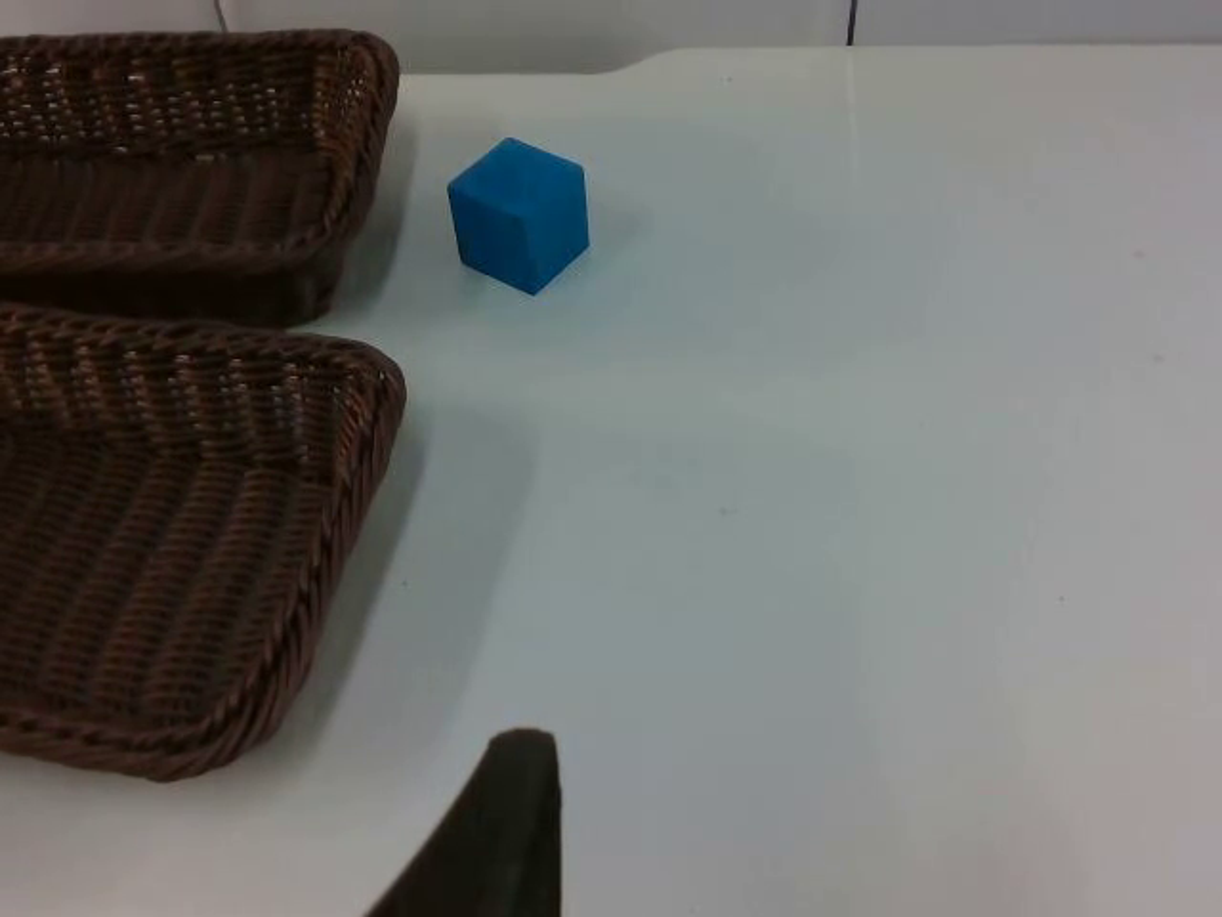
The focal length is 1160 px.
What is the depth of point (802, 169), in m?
0.64
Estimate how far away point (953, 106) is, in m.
0.67
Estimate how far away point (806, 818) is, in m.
0.40
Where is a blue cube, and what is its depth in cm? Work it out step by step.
Location: (518, 214)
Endpoints: (449, 183), (589, 244)
Span in the image = sqrt((589 - 449)**2 + (244 - 183)**2) = 153 px
Actual span ~ 7.9 cm
Distance = focal length * actual span / span in the image = 1160 * 7.9 / 153 = 59.9 cm
